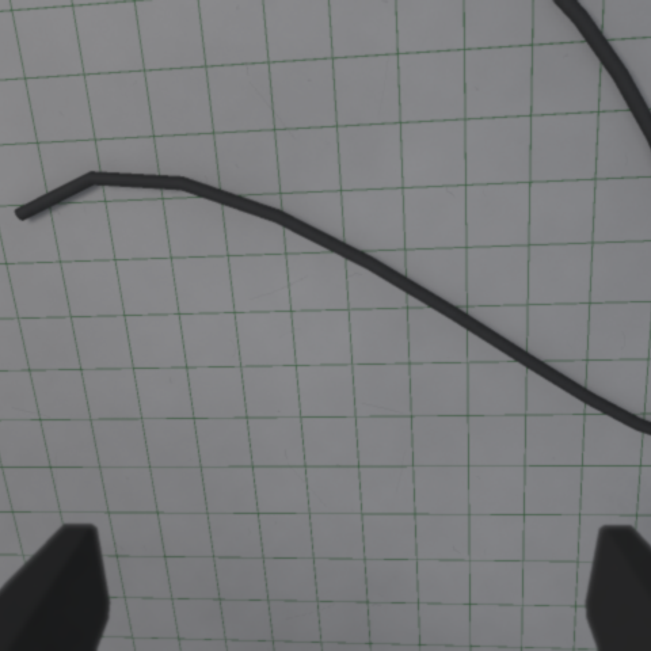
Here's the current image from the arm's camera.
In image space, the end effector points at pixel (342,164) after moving up.
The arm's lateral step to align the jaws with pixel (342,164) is 4mm left.
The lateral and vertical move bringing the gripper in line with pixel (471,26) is 40mm right and 76mm up.
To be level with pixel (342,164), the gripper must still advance 167mm.
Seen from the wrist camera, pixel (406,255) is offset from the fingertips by 20mm right.
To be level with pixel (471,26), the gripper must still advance 167mm.
